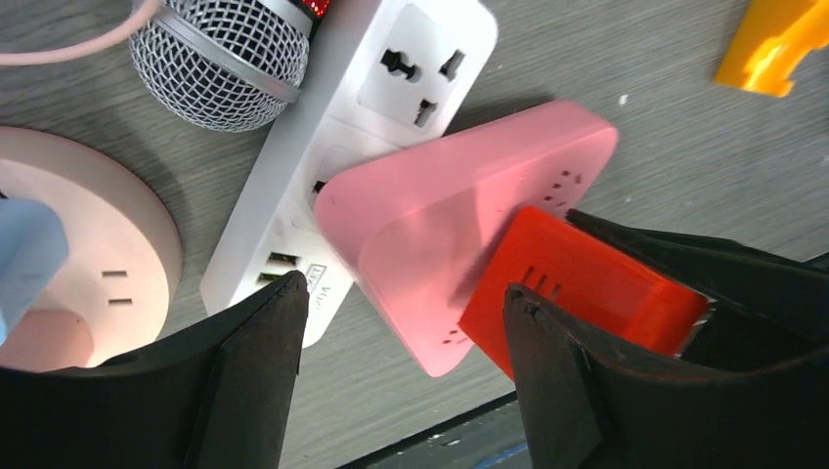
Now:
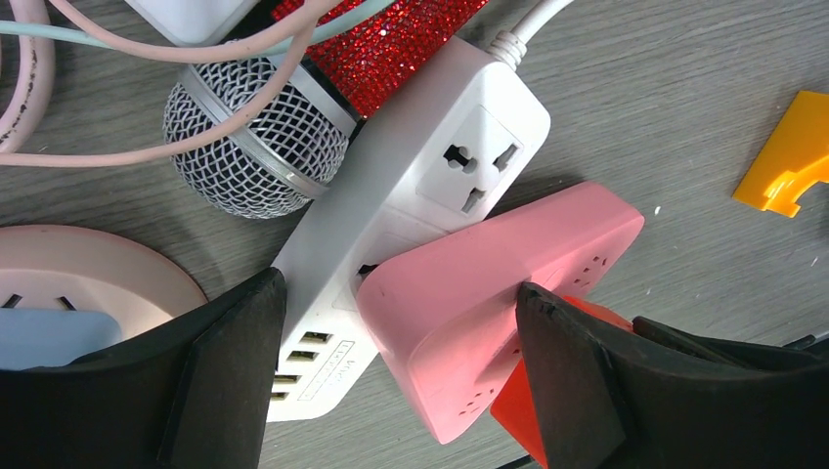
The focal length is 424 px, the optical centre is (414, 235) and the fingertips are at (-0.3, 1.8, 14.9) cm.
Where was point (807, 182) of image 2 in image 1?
[797, 51]
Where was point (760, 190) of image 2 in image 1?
[740, 65]
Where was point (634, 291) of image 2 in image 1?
[612, 198]
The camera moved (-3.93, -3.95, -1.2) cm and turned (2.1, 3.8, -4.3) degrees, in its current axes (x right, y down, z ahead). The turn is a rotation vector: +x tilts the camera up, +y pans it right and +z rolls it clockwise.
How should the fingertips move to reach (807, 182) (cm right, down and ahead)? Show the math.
Match in image 1: (797, 51)
Lens distortion: small
Corrected for the turn = (797, 51) rotated by (-2.1, -3.8, 4.3) degrees = (755, 105)
Disparity in y = 105 - 182 = -77 px
Pixels from centre = 105 - 235 = -130 px
Depth = (focal length * move down - pixels from centre * move ahead) / disparity = (424 * (-3.95) - (-130) * (-1.2)) / (-77) = (-1674.8 - 156) / (-77) = -1830.8 / (-77) = 23.8 cm
Right of the camera ~ 22.3 cm
Down from the camera ~ -3.0 cm
Offset = (right, down, depth) - fingertips = (22.3, -3.0, 23.8) - (-0.3, 1.8, 14.9) = (22.6, -4.8, 8.9) cm
Between the fingers? no
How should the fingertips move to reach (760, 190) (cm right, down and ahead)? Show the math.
Match in image 1: (740, 65)
Lens distortion: small
Corrected for the turn = (740, 65) rotated by (-2.1, -3.8, 4.3) degrees = (704, 113)
Disparity in y = 113 - 190 = -77 px
Pixels from centre = 113 - 235 = -122 px
Depth = (focal length * move down - pixels from centre * move ahead) / disparity = (424 * (-3.95) - (-122) * (-1.2)) / (-77) = (-1674.8 - 146.4) / (-77) = -1821.2 / (-77) = 23.7 cm
Right of the camera ~ 19.6 cm
Down from the camera ~ -2.6 cm
Offset = (right, down, depth) - fingertips = (19.6, -2.6, 23.7) - (-0.3, 1.8, 14.9) = (19.9, -4.4, 8.8) cm
Between the fingers? no
